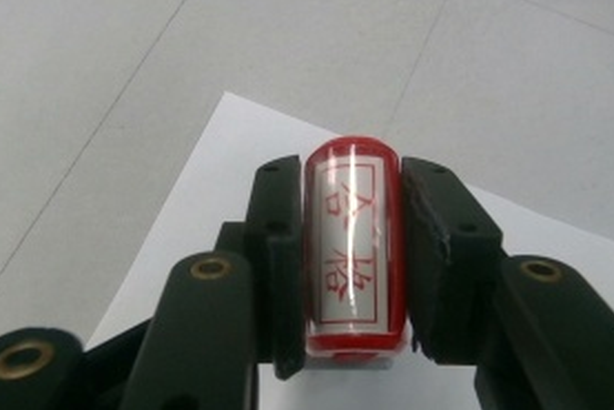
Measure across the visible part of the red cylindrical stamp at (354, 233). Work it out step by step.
Real size ≈ 4.7 cm
Edges: (354, 138), (354, 355)
Size in the image = 355 − 138 = 217 px
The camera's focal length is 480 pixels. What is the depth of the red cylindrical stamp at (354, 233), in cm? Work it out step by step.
Depth = focal length × real size ÷ size in the image = 480 × 4.7 ÷ 217 = 10.4 cm
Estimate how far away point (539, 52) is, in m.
0.18
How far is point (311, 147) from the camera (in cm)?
16.5
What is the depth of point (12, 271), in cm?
14.9
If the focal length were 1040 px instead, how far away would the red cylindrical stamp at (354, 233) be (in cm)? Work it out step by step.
Depth = focal length × real size ÷ size in the image = 1040 × 4.7 ÷ 217 = 22.5 cm
